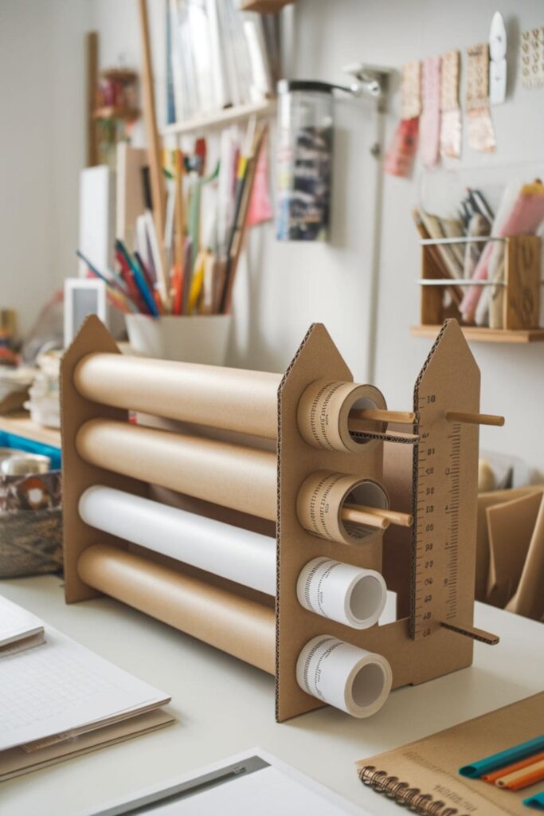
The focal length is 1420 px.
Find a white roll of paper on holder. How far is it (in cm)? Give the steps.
Position in the image: (233, 553)
Endpoints: (79, 500), (382, 607)
Apparent size = sqrt((382 - 79)**2 + (607 - 500)**2) = 321 px
True size ~ 21.2 cm
Distance from the camera = focal length * true size / apparent size = 1420 * 21.2 / 321 = 93.8 cm
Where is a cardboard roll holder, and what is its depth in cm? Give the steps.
Position in the image: (283, 500)
Endpoints: (62, 431), (473, 584)
Apparent size = sqrt((473 - 62)**2 + (584 - 431)**2) = 439 px
True size ~ 28.8 cm
Distance from the camera = focal length * true size / apparent size = 1420 * 28.8 / 439 = 93.2 cm
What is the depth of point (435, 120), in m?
1.47
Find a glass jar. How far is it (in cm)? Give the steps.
Position in the image: (304, 159)
Endpoints: (303, 239), (306, 80)
Apparent size = sqrt((306 - 303)**2 + (239 - 80)**2) = 159 px
True size ~ 17.8 cm
Distance from the camera = focal length * true size / apparent size = 1420 * 17.8 / 159 = 159.0 cm
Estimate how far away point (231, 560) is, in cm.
92.4
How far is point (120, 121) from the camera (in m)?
2.25
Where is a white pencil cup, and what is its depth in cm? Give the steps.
Position in the image: (180, 337)
Endpoints: (127, 333), (228, 340)
Apparent size = sqrt((228 - 127)**2 + (340 - 333)**2) = 101 px
True size ~ 11.9 cm
Distance from the camera = focal length * true size / apparent size = 1420 * 11.9 / 101 = 167.3 cm
